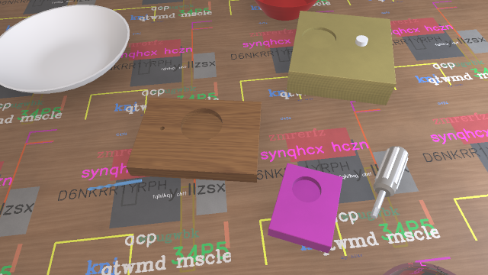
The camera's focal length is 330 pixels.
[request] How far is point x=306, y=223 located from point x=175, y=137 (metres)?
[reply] approximately 0.170 m
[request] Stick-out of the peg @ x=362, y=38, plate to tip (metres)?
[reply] approximately 0.006 m
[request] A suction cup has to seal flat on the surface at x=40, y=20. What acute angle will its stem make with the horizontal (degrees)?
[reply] approximately 37°
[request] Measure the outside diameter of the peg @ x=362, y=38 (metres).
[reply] approximately 0.015 m
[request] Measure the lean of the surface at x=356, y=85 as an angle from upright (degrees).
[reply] approximately 0°
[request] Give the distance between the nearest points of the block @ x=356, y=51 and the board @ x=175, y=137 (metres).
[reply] approximately 0.047 m
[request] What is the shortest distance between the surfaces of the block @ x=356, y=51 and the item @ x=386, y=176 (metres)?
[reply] approximately 0.075 m
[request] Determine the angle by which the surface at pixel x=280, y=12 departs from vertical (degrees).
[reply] approximately 33°
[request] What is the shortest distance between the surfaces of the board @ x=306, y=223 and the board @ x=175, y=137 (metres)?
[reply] approximately 0.027 m
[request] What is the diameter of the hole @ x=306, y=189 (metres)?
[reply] approximately 0.029 m
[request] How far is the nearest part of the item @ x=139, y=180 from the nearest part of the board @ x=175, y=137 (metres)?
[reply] approximately 0.005 m
